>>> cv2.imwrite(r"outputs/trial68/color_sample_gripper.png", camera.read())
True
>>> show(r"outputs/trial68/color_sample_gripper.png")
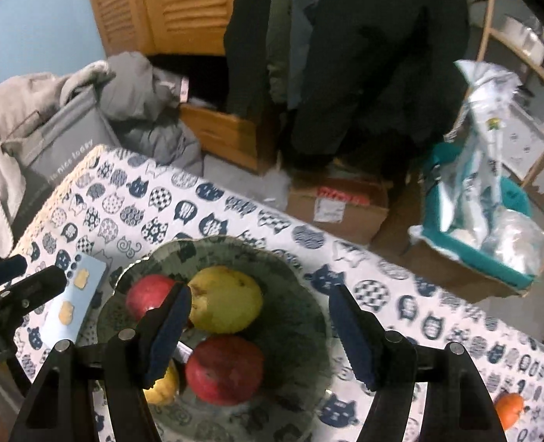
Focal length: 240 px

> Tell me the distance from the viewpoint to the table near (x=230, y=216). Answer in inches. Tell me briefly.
It's 12 in away.
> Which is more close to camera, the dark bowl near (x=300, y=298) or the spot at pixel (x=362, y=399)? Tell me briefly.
It looks like the spot at pixel (x=362, y=399) is nearer.
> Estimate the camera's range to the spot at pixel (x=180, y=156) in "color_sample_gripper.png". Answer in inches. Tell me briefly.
Roughly 30 in from the viewpoint.
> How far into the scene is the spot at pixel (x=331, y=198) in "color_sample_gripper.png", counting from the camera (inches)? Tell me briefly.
Estimated at 23 in.
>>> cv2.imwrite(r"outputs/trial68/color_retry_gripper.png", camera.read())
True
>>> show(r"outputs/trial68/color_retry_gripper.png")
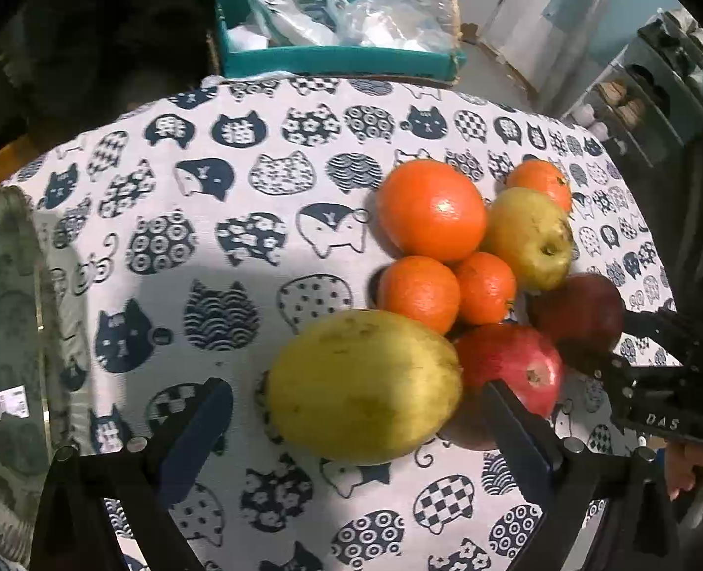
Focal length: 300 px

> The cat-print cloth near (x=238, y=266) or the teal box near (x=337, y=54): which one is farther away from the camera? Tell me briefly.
The teal box lies farther out.
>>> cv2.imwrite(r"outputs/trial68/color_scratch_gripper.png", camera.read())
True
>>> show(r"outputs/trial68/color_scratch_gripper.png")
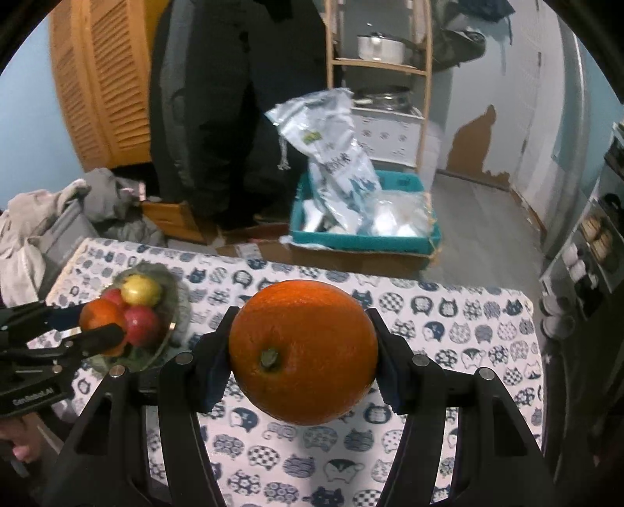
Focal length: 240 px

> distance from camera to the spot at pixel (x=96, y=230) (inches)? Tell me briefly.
The depth is 28 in.
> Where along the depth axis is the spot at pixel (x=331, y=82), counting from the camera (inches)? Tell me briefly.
I'd estimate 22 in.
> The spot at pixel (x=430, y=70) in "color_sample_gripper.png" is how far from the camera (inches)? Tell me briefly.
11 in.
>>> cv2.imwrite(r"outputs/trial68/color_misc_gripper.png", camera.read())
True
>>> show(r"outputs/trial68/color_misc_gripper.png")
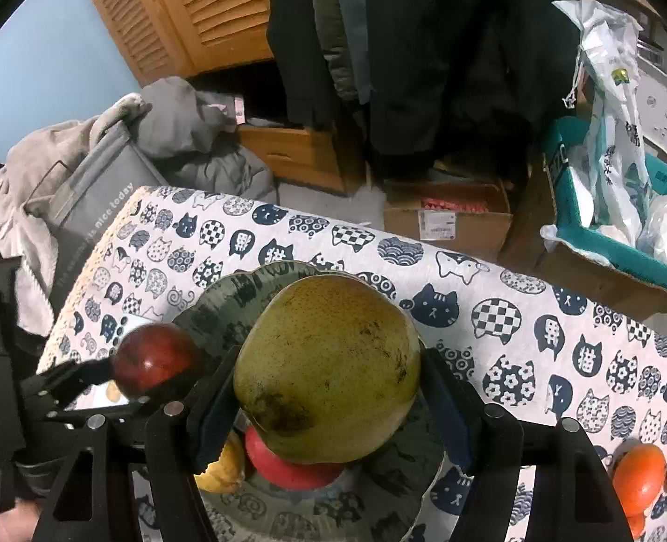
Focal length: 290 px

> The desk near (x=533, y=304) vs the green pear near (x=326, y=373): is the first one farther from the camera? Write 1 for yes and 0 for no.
1
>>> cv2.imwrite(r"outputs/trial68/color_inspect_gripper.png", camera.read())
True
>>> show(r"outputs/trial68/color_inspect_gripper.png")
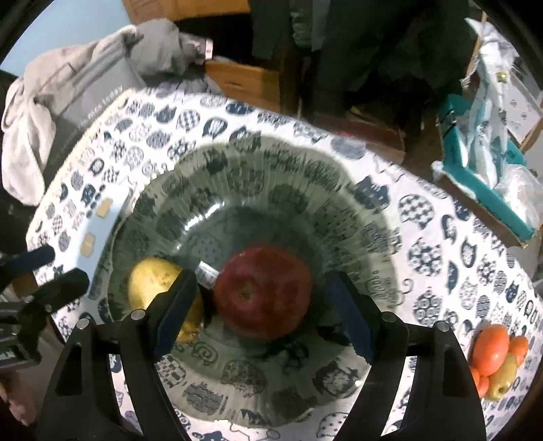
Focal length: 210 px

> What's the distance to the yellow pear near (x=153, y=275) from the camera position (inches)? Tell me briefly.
I'd estimate 6 in.
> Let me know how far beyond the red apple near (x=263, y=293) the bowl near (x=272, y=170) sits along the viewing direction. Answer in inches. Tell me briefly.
Approximately 4 in.
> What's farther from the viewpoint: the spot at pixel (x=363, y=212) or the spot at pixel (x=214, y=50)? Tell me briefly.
The spot at pixel (x=214, y=50).
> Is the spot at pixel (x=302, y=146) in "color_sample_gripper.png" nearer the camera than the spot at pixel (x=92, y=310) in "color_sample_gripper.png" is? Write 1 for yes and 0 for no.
0
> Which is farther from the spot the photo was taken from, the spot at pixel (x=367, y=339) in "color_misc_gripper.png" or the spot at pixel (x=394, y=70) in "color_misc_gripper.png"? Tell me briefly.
The spot at pixel (x=394, y=70) in "color_misc_gripper.png" lies farther out.
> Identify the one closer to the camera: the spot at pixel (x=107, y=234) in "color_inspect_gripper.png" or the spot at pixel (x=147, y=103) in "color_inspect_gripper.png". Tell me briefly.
That would be the spot at pixel (x=107, y=234) in "color_inspect_gripper.png".
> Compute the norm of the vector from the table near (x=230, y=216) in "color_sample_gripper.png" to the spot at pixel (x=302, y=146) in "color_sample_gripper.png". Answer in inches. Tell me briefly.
Close to 9 in.
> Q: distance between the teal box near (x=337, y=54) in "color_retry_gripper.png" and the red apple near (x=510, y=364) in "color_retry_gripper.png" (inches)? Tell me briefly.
Around 14 in, point to point.
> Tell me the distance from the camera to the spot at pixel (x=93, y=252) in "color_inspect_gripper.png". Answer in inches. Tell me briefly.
I'd say 8 in.
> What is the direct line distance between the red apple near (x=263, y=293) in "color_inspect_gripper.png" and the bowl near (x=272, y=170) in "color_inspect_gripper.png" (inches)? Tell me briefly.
Somewhere around 5 in.
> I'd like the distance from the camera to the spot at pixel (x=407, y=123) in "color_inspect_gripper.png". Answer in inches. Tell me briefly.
That's 18 in.
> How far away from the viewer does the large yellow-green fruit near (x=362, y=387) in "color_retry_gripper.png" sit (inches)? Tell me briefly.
The depth is 4 in.
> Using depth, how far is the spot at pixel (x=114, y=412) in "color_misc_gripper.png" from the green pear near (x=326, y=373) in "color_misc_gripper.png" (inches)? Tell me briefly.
Estimated: 5 in.
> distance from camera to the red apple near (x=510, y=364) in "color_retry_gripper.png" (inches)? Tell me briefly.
Its depth is about 5 in.
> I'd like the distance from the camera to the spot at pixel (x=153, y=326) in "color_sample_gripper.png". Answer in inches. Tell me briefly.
About 3 in from the camera.
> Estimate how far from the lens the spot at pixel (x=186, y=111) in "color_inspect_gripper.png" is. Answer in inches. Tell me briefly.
It's 10 in away.
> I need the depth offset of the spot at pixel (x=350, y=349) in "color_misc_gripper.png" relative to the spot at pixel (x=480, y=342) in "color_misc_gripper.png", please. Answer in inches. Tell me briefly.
Estimated -4 in.
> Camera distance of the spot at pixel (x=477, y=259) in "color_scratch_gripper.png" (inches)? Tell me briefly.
Maybe 35 in.
